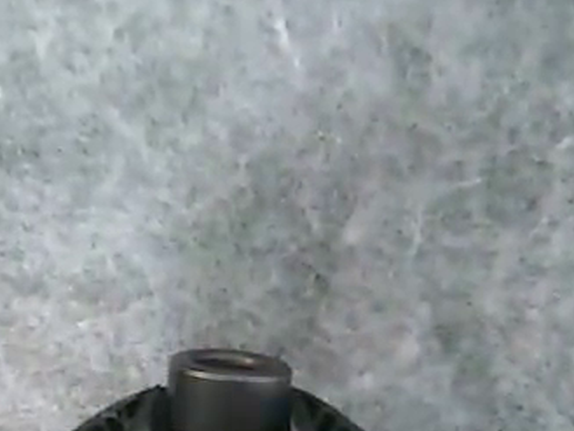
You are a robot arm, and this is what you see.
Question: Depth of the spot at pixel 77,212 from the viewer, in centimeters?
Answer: 13.8

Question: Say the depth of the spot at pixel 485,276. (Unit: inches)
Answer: 5.5

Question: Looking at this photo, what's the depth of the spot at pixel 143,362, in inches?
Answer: 5.5

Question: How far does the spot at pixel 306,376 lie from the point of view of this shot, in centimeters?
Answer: 14.0

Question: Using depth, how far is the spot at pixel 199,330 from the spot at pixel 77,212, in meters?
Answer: 0.030

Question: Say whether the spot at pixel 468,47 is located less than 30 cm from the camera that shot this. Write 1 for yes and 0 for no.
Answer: 1

